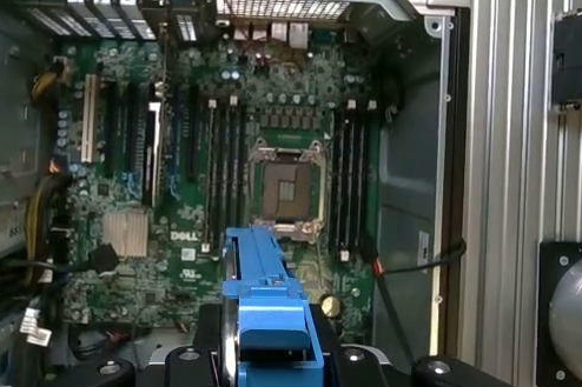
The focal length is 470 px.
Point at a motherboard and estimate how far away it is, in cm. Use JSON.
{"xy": [186, 142], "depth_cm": 46.3}
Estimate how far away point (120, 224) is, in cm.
45.6
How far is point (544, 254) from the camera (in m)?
0.484
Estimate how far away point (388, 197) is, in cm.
44.2
